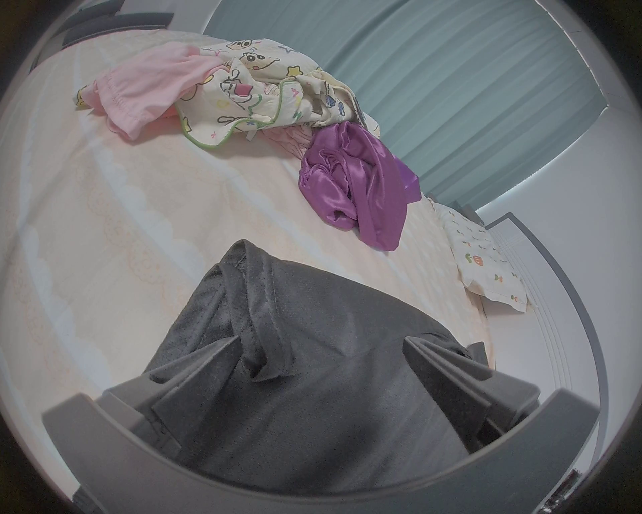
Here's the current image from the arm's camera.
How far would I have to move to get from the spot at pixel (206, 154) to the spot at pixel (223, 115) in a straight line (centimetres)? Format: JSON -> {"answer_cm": 4.8}
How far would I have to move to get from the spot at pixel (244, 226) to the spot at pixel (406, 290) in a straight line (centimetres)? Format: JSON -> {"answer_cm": 21.2}
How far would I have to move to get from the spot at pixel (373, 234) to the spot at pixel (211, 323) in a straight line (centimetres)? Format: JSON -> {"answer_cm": 17.9}
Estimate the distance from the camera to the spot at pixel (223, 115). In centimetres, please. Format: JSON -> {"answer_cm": 12.6}
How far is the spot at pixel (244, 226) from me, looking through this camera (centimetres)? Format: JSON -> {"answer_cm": 11.8}
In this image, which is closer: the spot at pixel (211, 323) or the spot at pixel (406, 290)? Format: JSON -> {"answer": "spot at pixel (211, 323)"}
